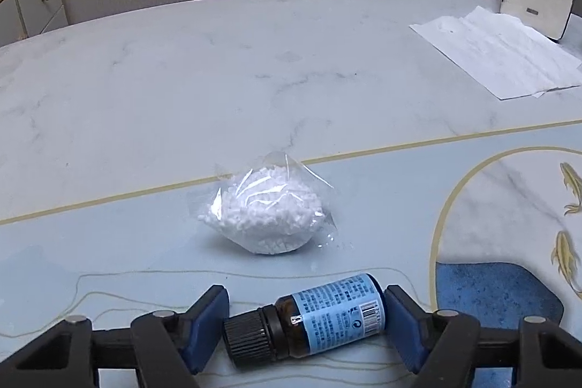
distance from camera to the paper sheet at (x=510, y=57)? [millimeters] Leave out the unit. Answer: 346
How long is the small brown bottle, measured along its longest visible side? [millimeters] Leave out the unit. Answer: 58
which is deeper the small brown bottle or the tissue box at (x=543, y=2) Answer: tissue box
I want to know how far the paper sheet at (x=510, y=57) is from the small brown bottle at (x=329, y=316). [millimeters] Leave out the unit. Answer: 341
